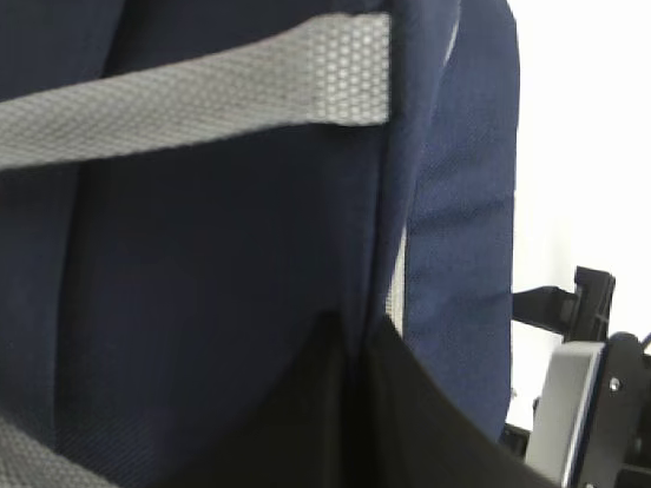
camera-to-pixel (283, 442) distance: 7.2 cm
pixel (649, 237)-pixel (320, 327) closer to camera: pixel (320, 327)
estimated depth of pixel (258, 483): 6.2 cm
